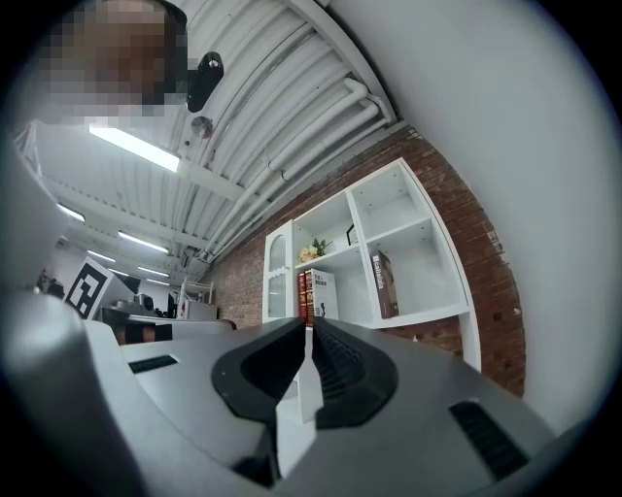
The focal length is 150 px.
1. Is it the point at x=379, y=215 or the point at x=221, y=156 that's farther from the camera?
the point at x=221, y=156
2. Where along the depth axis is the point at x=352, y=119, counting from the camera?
849 millimetres
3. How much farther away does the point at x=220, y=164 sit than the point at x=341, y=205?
644 millimetres
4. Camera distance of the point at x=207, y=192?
1814 millimetres
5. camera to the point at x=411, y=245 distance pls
609 millimetres
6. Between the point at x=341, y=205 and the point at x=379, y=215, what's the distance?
233 millimetres
